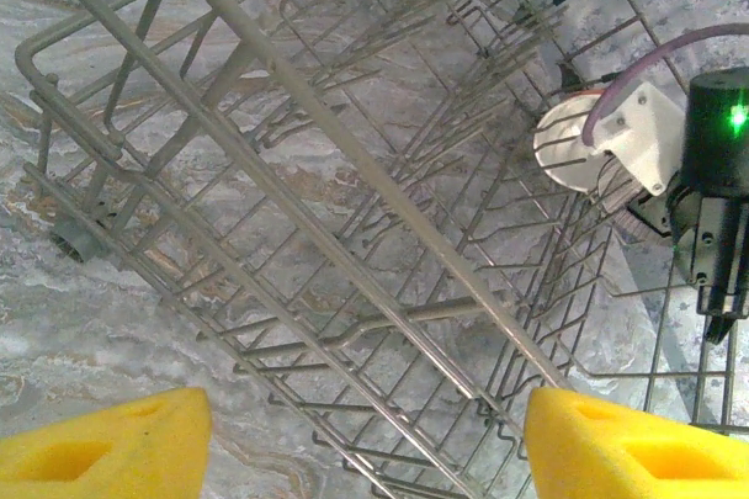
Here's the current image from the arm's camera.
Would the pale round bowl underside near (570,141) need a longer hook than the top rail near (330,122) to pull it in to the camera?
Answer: yes
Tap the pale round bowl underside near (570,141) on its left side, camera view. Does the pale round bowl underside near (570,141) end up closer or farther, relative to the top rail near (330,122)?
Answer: farther
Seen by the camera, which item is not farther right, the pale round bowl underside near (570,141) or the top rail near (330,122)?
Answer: the top rail
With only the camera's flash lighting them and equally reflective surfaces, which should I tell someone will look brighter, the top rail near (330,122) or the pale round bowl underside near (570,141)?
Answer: the top rail
